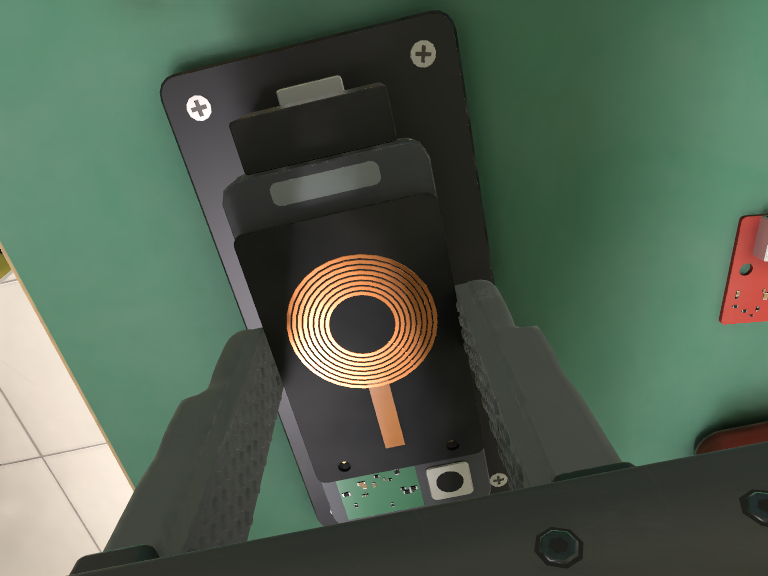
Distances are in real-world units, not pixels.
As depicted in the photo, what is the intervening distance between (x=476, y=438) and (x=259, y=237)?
88 millimetres

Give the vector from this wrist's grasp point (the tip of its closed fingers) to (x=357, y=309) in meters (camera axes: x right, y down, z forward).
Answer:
(-0.002, -0.008, -0.005)

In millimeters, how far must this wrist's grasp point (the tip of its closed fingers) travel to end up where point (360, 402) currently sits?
21

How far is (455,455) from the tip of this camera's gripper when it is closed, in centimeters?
5.0

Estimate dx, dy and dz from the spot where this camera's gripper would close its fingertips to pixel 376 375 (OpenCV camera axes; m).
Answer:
(0.003, 0.011, 0.003)

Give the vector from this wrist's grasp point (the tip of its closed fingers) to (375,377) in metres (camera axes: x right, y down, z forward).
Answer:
(0.003, 0.012, 0.004)

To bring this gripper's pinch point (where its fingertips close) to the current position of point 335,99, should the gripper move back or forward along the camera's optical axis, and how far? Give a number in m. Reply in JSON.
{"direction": "back", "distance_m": 0.019}

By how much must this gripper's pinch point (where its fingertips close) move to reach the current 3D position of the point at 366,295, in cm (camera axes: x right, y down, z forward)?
(0.0, -1.2, -0.7)

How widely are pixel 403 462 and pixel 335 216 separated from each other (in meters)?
0.081

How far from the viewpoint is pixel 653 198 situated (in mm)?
176

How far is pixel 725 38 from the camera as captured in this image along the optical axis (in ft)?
0.516

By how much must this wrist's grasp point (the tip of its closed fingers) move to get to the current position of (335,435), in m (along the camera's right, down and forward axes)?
(-0.010, 0.031, 0.012)

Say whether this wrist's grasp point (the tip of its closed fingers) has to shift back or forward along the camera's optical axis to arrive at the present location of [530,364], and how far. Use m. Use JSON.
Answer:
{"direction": "back", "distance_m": 0.047}

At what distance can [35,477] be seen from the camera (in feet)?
4.040

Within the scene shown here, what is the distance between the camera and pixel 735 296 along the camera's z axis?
19.0cm

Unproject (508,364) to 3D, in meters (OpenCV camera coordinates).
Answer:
(0.024, 0.015, 0.106)

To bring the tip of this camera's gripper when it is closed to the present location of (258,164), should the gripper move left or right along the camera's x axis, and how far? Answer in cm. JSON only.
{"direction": "left", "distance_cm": 2.7}

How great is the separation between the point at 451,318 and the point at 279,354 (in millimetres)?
49

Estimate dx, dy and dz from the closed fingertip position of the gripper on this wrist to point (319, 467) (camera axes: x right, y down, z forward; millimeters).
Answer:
(-15, 42, 17)

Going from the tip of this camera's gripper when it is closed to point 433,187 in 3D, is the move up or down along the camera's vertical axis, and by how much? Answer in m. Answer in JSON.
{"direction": "up", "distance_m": 0.039}
